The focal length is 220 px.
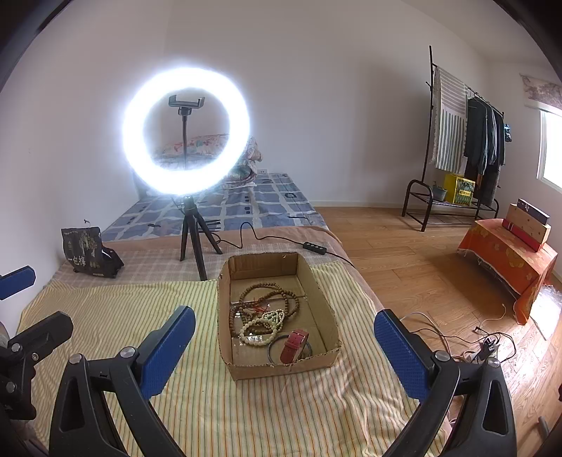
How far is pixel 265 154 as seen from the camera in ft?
5.351

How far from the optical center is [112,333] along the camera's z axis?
30.9 centimetres

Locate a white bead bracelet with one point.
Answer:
(262,325)

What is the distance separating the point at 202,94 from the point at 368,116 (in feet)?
5.597

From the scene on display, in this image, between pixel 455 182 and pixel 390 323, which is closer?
pixel 390 323

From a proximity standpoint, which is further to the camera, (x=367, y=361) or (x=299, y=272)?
(x=299, y=272)

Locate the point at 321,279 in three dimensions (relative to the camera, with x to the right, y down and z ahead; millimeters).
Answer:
(88, 80, 489)

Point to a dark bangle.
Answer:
[274,352]

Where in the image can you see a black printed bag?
[88,251]

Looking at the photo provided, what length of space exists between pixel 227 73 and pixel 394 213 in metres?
1.918

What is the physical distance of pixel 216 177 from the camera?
426 millimetres

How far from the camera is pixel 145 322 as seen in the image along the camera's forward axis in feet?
1.152

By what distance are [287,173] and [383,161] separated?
0.917 m

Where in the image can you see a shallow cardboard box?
(228, 292)

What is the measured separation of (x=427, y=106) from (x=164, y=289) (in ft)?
8.111

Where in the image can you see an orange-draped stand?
(506, 253)

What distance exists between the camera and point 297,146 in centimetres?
162.6

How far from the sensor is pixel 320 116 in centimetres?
150.8

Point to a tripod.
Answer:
(186, 130)

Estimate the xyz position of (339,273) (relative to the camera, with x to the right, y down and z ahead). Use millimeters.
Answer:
(136, 69, 505)

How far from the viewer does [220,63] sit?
3.866 ft

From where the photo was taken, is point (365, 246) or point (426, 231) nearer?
point (365, 246)

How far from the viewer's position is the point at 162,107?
1.241 meters
